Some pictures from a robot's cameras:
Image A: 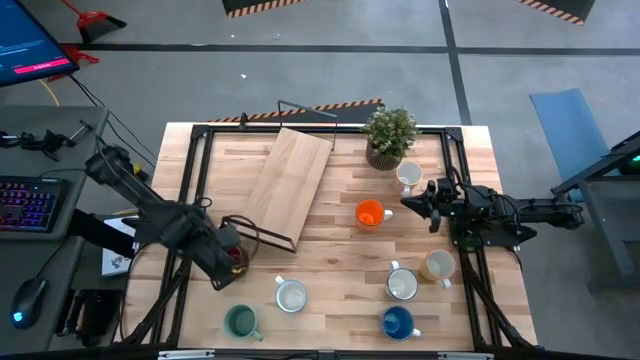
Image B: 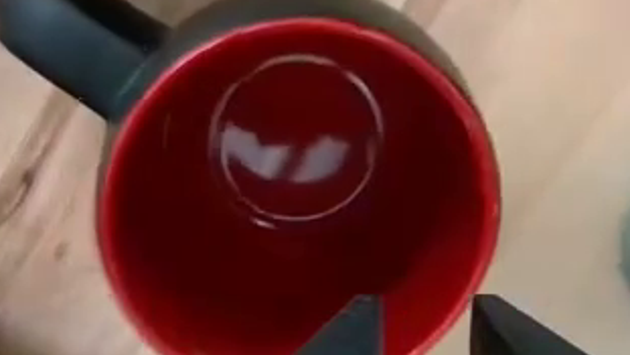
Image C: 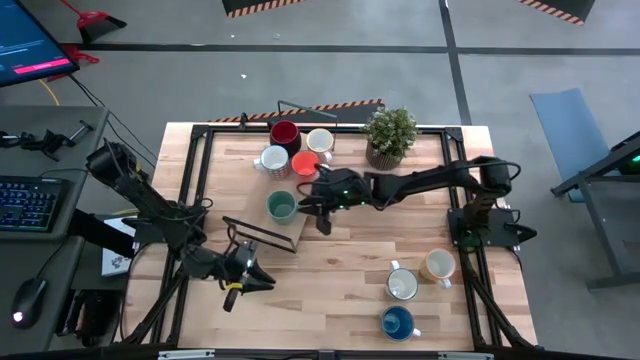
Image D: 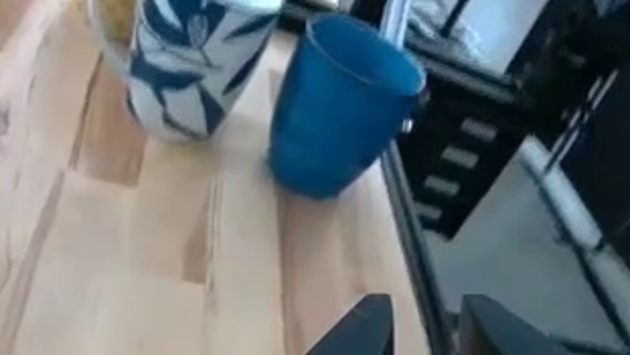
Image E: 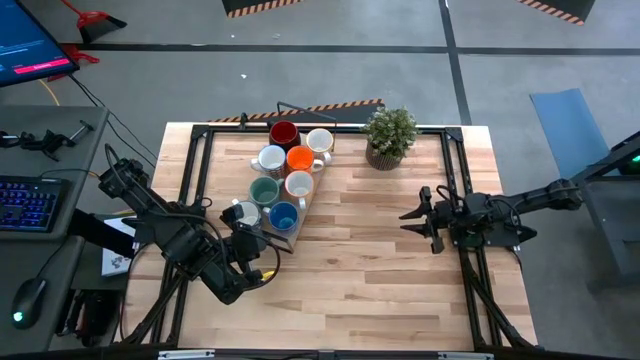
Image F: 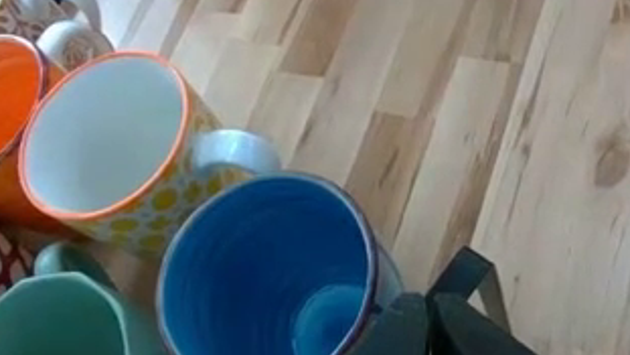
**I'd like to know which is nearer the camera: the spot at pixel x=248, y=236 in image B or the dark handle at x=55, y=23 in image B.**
the dark handle at x=55, y=23 in image B

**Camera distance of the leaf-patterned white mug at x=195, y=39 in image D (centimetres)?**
40.0 cm

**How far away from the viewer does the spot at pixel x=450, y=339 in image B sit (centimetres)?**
27.0 cm

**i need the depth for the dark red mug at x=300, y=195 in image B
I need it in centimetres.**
22.9 cm

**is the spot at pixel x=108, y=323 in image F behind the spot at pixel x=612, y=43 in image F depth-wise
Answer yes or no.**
no

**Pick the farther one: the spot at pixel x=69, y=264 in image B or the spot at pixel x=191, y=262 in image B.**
the spot at pixel x=69, y=264 in image B

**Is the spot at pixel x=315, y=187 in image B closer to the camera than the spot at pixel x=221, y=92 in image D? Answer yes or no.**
yes

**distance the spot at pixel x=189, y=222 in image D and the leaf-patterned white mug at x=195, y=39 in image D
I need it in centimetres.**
10.8 cm

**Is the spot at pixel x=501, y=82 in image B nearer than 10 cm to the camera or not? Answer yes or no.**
no

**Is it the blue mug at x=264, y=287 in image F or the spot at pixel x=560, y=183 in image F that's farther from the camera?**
the spot at pixel x=560, y=183 in image F

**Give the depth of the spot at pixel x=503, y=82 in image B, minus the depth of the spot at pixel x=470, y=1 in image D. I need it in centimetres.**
-336.7 cm

